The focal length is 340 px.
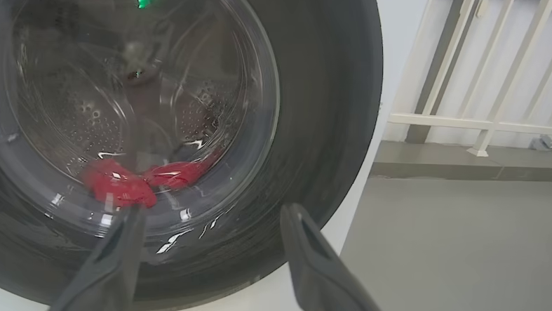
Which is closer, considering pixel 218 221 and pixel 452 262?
pixel 218 221

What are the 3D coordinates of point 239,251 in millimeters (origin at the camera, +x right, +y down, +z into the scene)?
(-44, 119, 410)

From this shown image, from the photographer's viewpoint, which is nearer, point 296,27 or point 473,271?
point 296,27

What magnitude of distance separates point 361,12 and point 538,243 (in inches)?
53.01

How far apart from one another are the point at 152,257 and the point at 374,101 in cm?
30.5

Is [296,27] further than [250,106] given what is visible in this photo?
No

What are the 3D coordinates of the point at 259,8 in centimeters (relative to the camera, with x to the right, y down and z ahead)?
(-1.6, -13.3, 32.3)

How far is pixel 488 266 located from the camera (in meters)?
1.11

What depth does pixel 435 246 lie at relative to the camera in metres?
1.15

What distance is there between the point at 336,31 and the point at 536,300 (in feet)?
3.43

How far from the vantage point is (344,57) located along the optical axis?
0.35 m

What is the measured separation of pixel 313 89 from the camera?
0.36 metres

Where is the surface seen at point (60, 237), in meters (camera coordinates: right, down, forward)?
(-0.247, 0.095, 0.352)

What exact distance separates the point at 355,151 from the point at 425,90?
157.1 cm

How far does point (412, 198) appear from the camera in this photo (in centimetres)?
146.5

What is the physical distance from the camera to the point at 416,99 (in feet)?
6.02

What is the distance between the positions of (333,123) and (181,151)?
20.3 cm

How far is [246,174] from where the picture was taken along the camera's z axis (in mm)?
425

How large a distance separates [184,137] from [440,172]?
4.980ft

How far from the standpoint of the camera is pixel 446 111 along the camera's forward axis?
1822 mm

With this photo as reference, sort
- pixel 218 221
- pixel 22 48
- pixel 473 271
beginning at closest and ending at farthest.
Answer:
pixel 22 48, pixel 218 221, pixel 473 271

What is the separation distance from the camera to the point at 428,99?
1.77 m

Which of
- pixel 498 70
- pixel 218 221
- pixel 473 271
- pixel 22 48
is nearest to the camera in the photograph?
pixel 22 48
